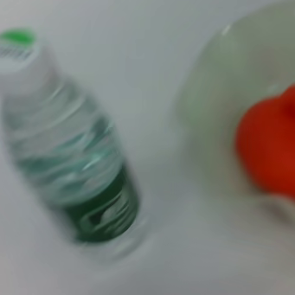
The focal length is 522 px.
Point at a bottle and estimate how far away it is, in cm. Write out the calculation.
Location: (64, 156)
Edge pixels: (21, 174), (105, 112)
Apparent size = √((105 − 21)² + (174 − 112)²) = 104 px
Real size ≈ 5.7 cm
Distance = focal length × real size / apparent size = 522 × 5.7 / 104 = 28.6 cm
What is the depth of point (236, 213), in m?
0.368
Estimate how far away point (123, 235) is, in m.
0.342
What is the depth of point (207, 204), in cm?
37.5
